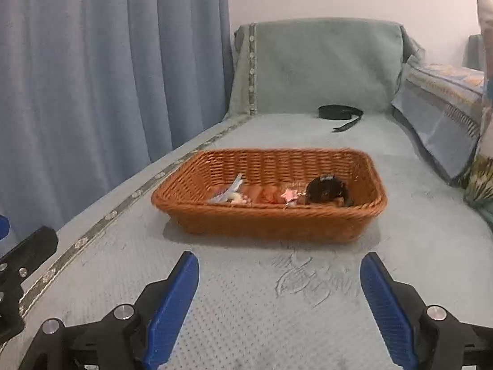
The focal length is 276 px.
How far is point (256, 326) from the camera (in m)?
0.225
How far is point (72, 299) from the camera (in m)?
0.242
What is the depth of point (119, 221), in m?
0.406
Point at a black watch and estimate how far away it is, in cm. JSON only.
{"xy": [328, 190], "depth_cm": 36.4}
